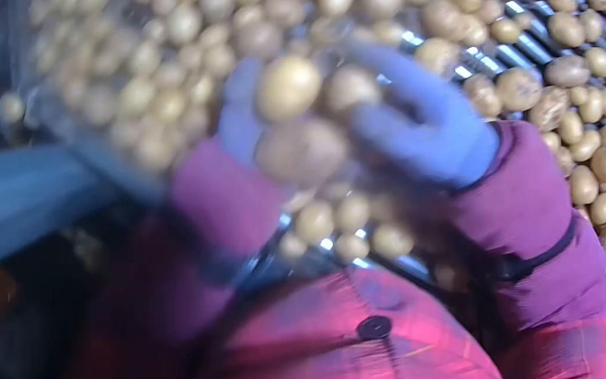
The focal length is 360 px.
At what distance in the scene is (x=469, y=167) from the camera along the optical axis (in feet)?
0.742

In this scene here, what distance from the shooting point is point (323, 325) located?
0.687 feet

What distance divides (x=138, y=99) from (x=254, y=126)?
0.175 m

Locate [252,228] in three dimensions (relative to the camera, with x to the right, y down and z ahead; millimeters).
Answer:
(-41, 32, 289)

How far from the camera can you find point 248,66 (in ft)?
0.865

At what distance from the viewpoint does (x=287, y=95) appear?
0.251m

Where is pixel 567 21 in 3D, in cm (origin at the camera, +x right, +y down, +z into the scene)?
(32.2, -19.7, 31.4)

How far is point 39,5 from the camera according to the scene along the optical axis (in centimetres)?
34.0

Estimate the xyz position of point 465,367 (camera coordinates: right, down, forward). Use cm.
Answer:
(9.1, 10.4, 17.4)

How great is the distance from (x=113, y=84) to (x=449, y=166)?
357 millimetres

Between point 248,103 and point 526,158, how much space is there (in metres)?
0.206

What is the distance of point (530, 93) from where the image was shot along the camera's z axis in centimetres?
32.3

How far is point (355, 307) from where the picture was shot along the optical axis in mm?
215

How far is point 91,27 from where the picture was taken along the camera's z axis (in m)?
0.353

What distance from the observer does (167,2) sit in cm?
34.0
